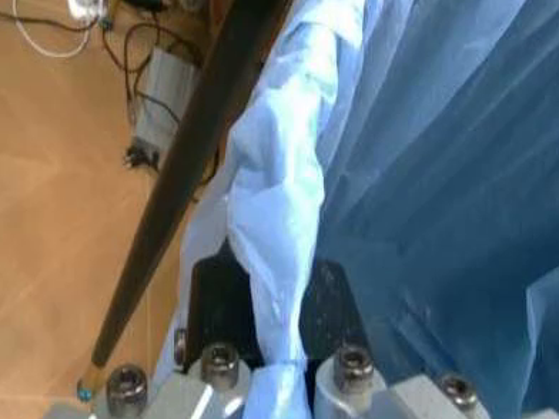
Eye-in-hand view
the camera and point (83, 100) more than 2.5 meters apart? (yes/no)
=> no
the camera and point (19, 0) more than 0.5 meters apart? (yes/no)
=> yes
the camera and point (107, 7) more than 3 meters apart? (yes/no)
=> no
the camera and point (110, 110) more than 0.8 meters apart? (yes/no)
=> yes
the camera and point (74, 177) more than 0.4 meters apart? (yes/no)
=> yes
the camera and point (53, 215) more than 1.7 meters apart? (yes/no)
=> no
